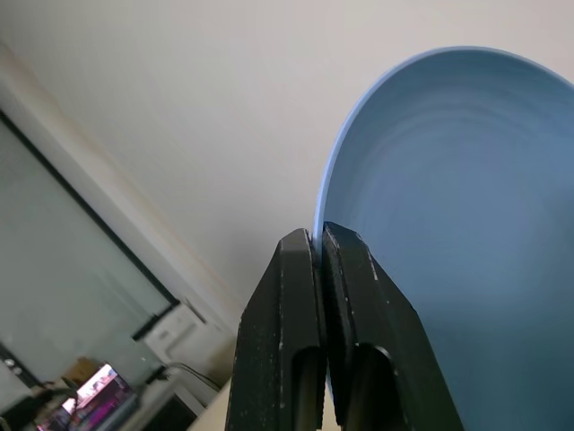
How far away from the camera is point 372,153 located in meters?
0.13

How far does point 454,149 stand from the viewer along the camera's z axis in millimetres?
146

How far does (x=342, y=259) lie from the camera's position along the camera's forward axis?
0.08 metres

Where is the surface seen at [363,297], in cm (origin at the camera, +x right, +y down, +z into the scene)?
(1.5, 1.6, 6.7)

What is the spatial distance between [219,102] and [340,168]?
78.8 centimetres

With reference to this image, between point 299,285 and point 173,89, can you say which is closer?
point 299,285

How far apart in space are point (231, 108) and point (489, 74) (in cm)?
74.3

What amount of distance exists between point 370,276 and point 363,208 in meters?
0.06

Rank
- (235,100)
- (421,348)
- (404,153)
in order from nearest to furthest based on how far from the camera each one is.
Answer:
(421,348) → (404,153) → (235,100)

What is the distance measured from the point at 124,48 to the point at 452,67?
970 millimetres

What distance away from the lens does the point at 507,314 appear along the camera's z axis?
135 millimetres

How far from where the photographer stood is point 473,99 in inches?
5.77

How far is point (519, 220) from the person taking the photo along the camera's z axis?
5.77 inches

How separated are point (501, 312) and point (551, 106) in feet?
0.31

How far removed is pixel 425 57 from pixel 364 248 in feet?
0.27

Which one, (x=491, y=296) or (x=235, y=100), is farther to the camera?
(x=235, y=100)

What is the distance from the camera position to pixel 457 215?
143 millimetres

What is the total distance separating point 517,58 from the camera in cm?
14.3

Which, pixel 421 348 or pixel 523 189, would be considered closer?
pixel 421 348

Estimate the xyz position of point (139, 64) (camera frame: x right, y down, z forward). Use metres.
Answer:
(-0.370, -0.389, 0.901)

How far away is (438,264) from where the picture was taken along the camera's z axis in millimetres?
139

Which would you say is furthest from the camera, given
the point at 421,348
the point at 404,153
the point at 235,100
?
the point at 235,100

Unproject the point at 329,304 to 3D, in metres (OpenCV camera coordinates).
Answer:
(0.010, 0.019, 0.074)
